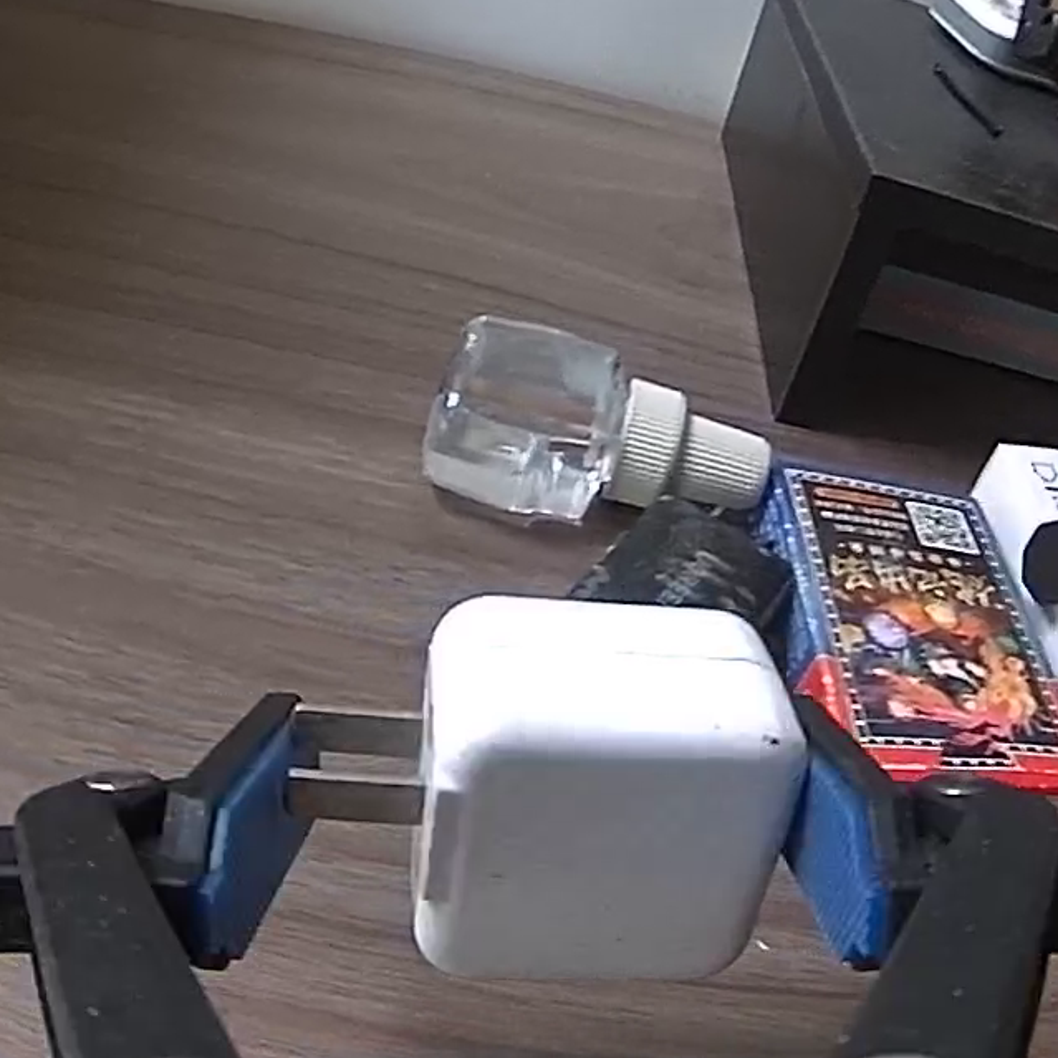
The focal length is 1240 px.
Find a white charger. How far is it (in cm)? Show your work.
Pixel: (608, 757)
Opposite edges: (422, 782), (793, 804)
Span in pixels = √((793 − 422)² + (804 − 782)²) = 372 px
Physical span ≈ 4.0 cm
Depth = focal length × physical span / span in pixels = 1240 × 4.0 / 372 = 13.3 cm
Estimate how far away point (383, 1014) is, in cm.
17.6
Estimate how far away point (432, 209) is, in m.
0.38
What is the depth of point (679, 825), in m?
0.13
